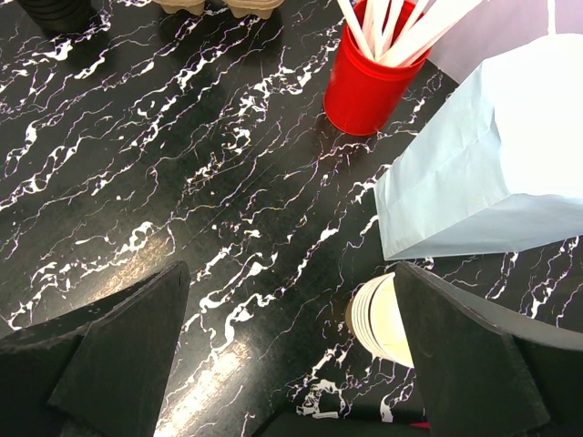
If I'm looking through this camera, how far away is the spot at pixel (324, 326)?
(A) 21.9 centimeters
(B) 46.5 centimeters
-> B
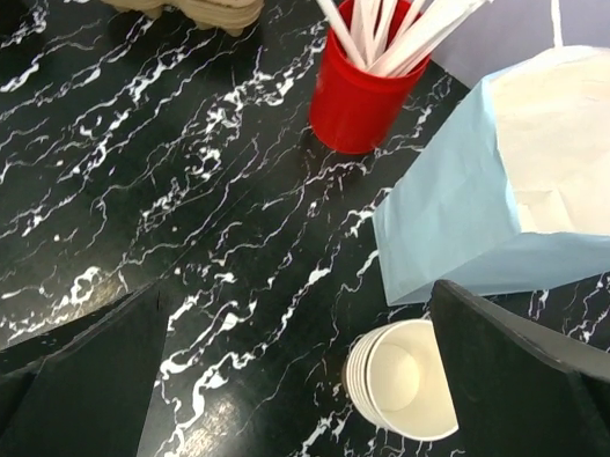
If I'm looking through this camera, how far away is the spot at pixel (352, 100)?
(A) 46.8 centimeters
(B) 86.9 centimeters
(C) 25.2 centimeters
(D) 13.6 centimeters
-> A
